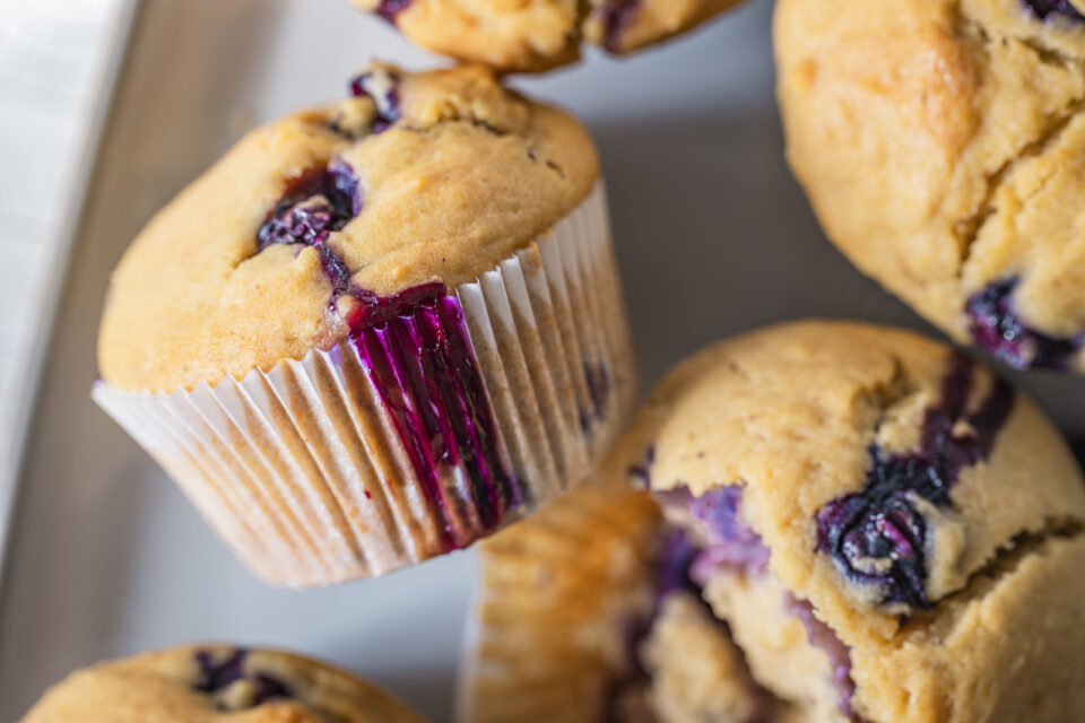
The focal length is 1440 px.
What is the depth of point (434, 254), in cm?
18.0
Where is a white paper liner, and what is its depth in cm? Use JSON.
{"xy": [350, 450], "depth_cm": 18.6}
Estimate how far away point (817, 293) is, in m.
0.240
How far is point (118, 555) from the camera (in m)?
0.243
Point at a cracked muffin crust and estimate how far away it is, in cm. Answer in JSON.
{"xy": [356, 235], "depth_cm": 18.2}
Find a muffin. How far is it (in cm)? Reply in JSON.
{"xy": [374, 328], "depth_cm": 17.7}
